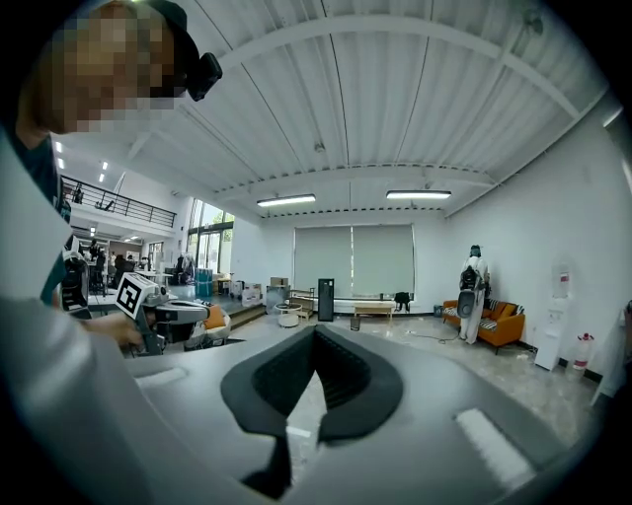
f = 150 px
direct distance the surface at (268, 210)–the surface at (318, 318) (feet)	11
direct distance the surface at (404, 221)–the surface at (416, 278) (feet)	6
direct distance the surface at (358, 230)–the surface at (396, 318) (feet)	9
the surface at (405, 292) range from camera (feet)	12
